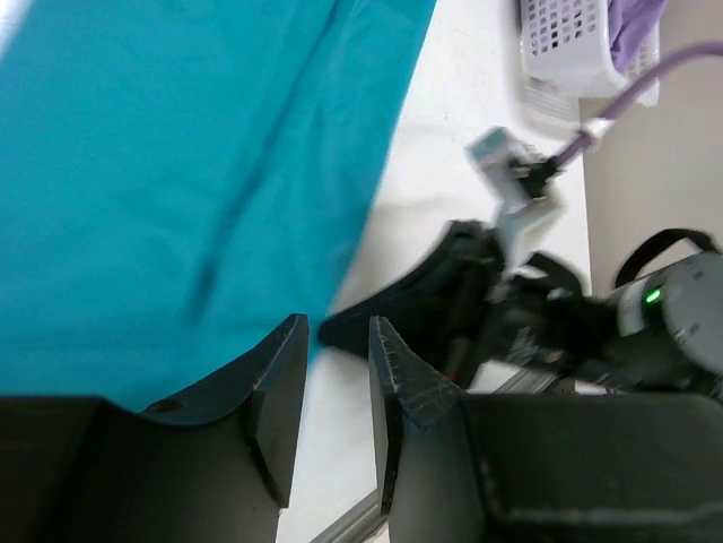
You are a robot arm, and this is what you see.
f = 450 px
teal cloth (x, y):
(170, 170)
